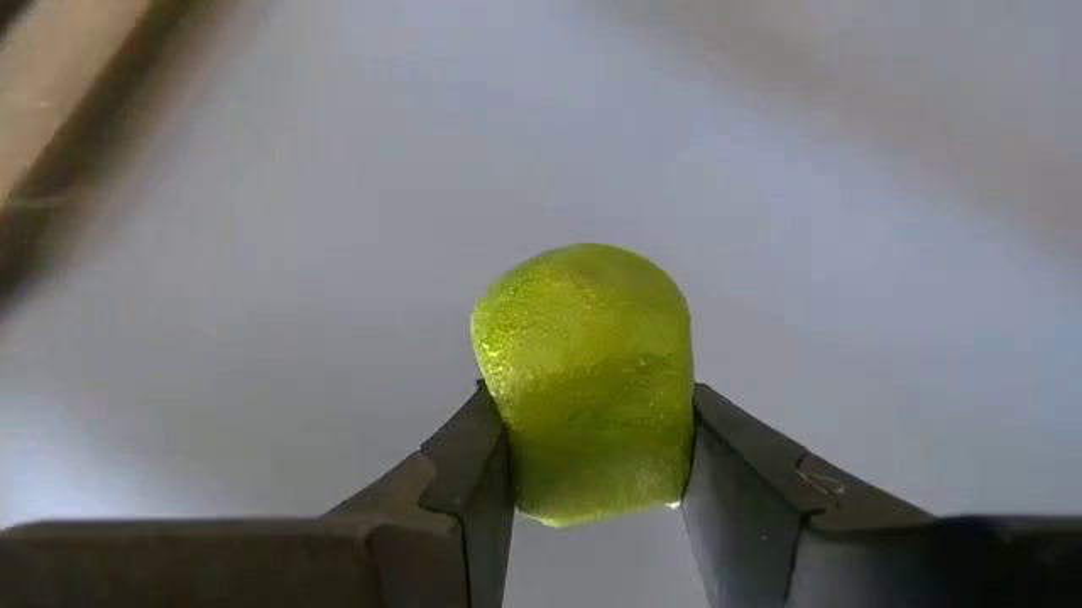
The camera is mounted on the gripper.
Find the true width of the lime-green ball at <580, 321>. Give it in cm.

3.3 cm

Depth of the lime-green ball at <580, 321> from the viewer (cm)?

8.7 cm

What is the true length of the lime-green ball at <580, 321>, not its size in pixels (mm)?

46 mm

